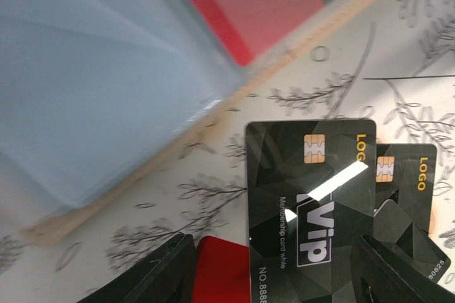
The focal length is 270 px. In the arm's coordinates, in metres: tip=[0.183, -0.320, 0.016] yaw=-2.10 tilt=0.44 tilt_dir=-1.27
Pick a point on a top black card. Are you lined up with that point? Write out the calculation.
Top black card: at (309, 209)
Spot straight below the gripper: (266, 237)
Gap right in the image ≈ 0.018 m
Gap up in the image ≈ 0.009 m
Image right, in the arm's axes = (cos(yaw), sin(yaw)) = (cos(-2.10), sin(-2.10)) = (-0.505, -0.863)
Image up, in the arm's axes = (-sin(yaw), cos(yaw)) = (0.863, -0.505)
Move = gap right × image right + gap up × image up = 0.018 × (-0.505, -0.863) + 0.009 × (0.863, -0.505) = (-0.001, -0.020) m
New position = tip + move = (0.183, -0.320) + (-0.001, -0.020) = (0.182, -0.340) m
Distance to move = √((-0.001)² + (-0.020)²) = 0.02002 m
Lined up (within 0.02 m)? 0.02002 ≥ 0.02, so no
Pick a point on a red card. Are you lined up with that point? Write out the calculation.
Red card: at (224, 272)
Spot straight below the gripper: (266, 237)
Gap right in the image ≈ -0.017 m
Gap up in the image ≈ -0.011 m
Image right, in the arm's axes = (cos(yaw), sin(yaw)) = (cos(-2.10), sin(-2.10)) = (-0.505, -0.863)
Image up, in the arm's axes = (-sin(yaw), cos(yaw)) = (0.863, -0.505)
Move = gap right × image right + gap up × image up = -0.017 × (-0.505, -0.863) + (-0.011) × (0.863, -0.505) = (-0.001, 0.020) m
New position = tip + move = (0.183, -0.320) + (-0.001, 0.020) = (0.182, -0.300) m
Distance to move = √((-0.001)² + 0.020²) = 0.02002 m
Lined up (within 0.02 m)? 0.02002 ≥ 0.02, so no
